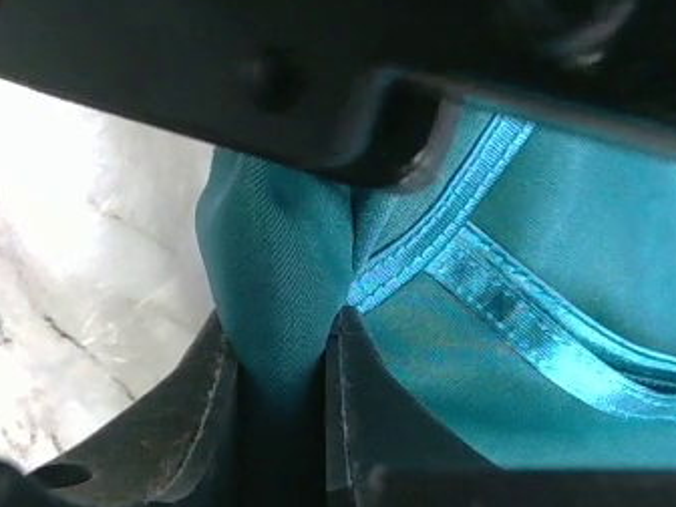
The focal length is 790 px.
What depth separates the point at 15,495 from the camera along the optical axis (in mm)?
40

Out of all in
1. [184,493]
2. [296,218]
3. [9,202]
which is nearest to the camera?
[184,493]

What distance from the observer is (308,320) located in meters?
0.11

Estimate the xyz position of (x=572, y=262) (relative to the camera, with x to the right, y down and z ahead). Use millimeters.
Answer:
(47, 2, 159)

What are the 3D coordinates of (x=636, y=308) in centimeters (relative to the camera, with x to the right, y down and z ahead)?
(6.1, 1.1, 16.2)

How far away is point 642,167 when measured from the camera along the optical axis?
15.5 cm

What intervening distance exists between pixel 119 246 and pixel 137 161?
1.6 cm

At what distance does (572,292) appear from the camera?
0.526 ft

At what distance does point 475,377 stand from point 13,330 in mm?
91

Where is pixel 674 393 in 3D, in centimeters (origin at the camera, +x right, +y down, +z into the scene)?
(7.0, 2.9, 16.5)

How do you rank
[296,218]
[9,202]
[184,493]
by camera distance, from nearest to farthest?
[184,493] → [296,218] → [9,202]

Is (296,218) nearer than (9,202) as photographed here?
Yes

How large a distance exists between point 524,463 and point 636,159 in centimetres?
6.6

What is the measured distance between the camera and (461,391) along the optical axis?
0.528ft

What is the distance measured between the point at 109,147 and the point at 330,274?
55mm

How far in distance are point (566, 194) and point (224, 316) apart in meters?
0.07

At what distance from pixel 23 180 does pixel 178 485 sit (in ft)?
0.29

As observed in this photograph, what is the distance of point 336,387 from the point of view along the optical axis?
104mm

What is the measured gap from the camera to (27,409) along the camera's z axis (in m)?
0.15

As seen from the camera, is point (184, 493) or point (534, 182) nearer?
point (184, 493)

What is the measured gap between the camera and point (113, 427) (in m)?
0.09

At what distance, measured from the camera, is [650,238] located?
0.16 meters

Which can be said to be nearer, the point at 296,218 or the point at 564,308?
the point at 296,218
